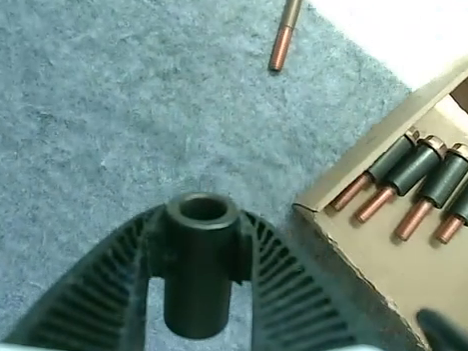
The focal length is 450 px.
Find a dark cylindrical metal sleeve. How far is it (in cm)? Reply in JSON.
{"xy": [200, 233], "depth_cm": 11.1}
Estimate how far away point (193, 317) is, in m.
0.119
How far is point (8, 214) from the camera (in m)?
0.284
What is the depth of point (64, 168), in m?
0.290
